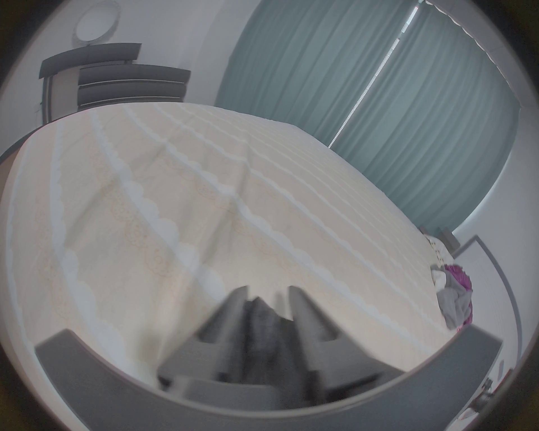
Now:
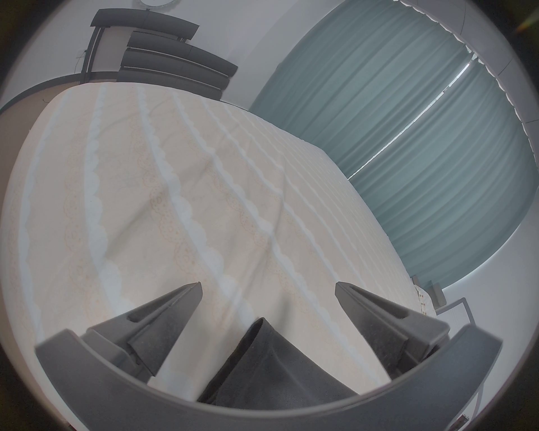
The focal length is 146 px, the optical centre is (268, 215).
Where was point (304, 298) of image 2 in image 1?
[291, 258]
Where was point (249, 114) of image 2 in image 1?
[206, 107]
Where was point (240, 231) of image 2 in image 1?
[197, 199]
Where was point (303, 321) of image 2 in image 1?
[296, 284]
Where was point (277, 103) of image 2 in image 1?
[239, 95]
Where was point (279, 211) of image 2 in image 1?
[245, 175]
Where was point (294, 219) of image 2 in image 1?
[265, 181]
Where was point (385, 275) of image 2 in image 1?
[390, 226]
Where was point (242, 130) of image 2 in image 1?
[199, 119]
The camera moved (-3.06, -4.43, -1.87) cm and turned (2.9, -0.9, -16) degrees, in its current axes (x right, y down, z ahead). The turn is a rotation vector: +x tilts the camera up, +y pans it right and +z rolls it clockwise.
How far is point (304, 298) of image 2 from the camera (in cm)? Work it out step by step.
In image 1: (291, 258)
Lens distortion: too large to triangulate
Depth: about 15.4 cm
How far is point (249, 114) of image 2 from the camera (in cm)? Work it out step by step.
In image 1: (206, 107)
Lens distortion: too large to triangulate
Depth: about 44.7 cm
